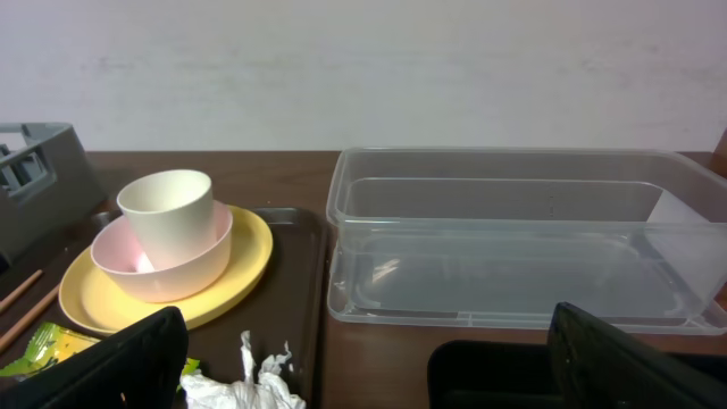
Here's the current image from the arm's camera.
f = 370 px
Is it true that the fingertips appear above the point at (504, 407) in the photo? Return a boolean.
true

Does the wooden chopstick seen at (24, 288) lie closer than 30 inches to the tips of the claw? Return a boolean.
true

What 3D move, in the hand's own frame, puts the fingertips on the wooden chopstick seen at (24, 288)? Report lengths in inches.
left 12.3 / down 5.5 / forward 7.9

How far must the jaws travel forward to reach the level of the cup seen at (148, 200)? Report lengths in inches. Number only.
8.7

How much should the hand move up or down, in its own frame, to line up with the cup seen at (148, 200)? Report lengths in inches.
down 2.4

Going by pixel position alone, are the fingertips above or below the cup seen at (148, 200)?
below

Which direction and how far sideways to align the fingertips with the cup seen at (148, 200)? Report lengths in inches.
left 7.4

